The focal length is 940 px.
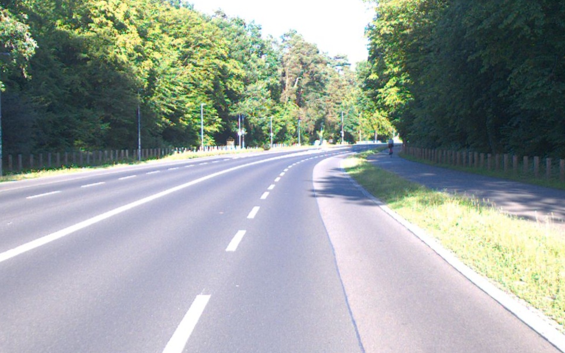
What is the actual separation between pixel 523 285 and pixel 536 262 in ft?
4.67

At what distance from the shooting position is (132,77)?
70425 millimetres

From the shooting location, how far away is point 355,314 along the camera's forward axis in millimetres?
8272

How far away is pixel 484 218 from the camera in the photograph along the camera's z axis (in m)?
16.9

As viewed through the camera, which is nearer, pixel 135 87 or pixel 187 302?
pixel 187 302

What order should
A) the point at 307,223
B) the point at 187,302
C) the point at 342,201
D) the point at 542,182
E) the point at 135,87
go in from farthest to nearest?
the point at 135,87, the point at 542,182, the point at 342,201, the point at 307,223, the point at 187,302

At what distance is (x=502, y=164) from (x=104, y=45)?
36.3 meters

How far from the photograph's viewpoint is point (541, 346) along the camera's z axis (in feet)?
23.3

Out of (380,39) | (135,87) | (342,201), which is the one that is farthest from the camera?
(135,87)

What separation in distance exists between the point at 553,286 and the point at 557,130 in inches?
985

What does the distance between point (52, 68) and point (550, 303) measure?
5628 centimetres

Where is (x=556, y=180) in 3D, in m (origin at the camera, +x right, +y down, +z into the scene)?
(8.69, 0.10, 29.65)

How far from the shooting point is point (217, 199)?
77.3 feet

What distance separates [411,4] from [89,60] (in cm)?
2828

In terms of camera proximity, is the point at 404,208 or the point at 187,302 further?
the point at 404,208

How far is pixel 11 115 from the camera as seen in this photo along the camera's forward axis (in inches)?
1953

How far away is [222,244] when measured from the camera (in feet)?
45.3

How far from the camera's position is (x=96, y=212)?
19536mm

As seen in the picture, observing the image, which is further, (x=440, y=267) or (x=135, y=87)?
(x=135, y=87)

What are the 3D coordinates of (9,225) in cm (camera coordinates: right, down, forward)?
(-470, 80, 1641)

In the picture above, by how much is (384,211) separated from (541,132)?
19.4m

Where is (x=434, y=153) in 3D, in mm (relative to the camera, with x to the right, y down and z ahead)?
(9518, -1394, 58658)

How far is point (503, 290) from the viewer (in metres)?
9.81
